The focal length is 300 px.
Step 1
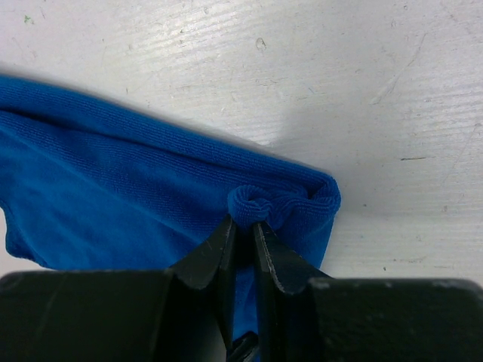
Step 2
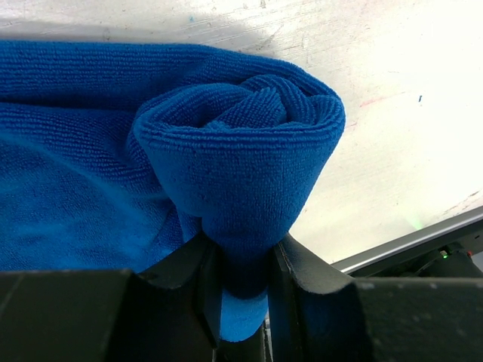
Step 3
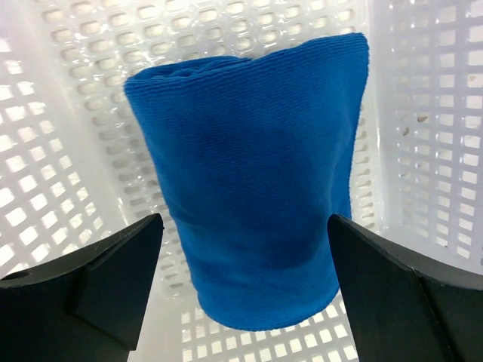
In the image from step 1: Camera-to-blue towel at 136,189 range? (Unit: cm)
16.3 cm
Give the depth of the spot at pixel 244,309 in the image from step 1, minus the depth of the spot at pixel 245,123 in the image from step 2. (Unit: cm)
7.7 cm
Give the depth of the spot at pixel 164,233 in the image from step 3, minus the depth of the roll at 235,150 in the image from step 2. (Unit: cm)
13.2 cm
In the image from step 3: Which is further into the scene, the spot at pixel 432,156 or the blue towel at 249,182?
the spot at pixel 432,156
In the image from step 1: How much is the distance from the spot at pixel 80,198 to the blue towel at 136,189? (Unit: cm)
5.9 cm
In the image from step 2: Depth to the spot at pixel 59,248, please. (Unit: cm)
14.9 cm
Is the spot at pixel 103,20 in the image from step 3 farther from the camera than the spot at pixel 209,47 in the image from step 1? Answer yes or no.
yes
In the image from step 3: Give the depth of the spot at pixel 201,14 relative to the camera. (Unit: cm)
16.5 cm
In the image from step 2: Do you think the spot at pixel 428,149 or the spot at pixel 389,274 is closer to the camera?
the spot at pixel 428,149
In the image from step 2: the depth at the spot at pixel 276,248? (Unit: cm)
10.1 cm
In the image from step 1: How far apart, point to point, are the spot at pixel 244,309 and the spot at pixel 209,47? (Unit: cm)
14.1 cm
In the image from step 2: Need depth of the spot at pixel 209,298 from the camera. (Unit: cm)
8.8 cm
